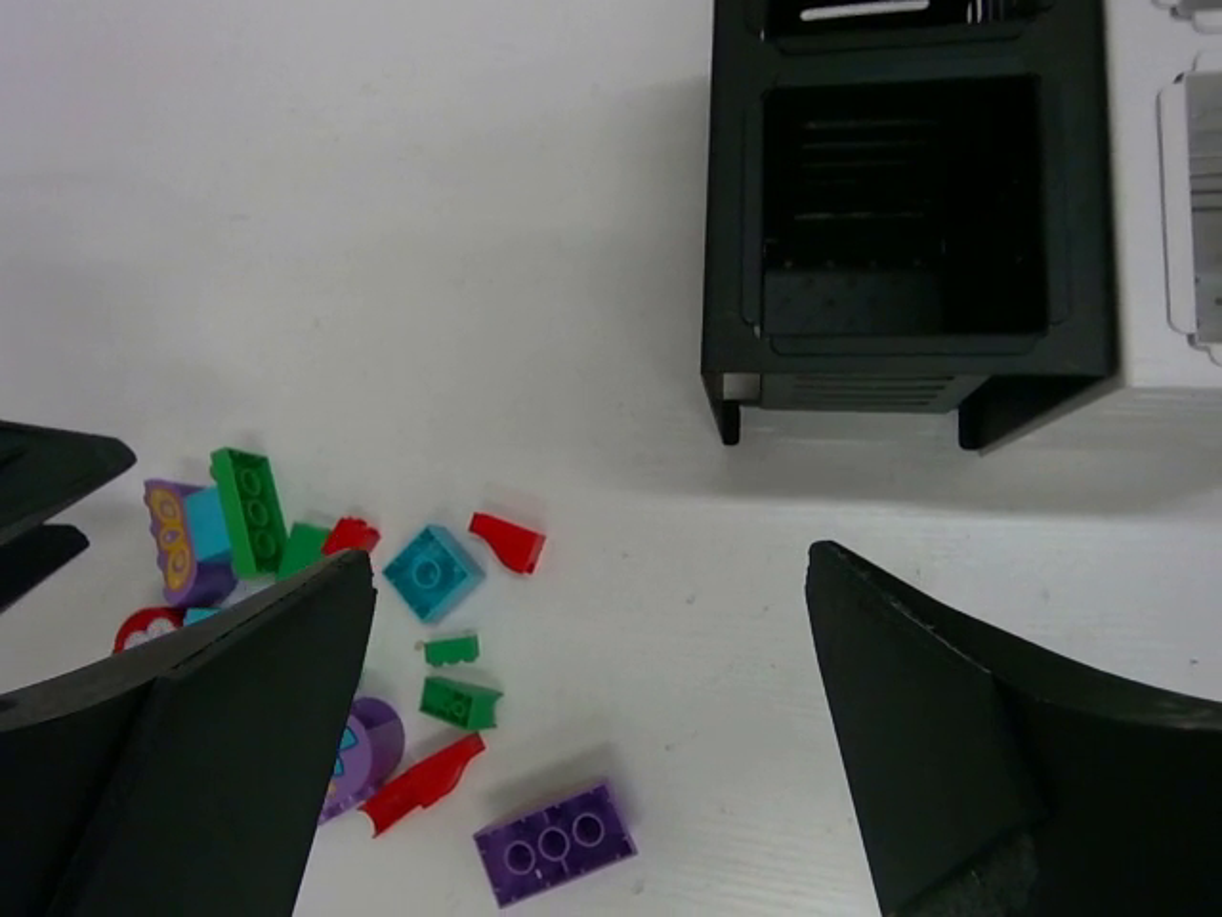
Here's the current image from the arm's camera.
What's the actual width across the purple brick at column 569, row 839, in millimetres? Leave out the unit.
31
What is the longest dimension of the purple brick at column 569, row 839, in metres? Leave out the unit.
0.062
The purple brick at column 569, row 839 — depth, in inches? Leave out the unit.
12.2
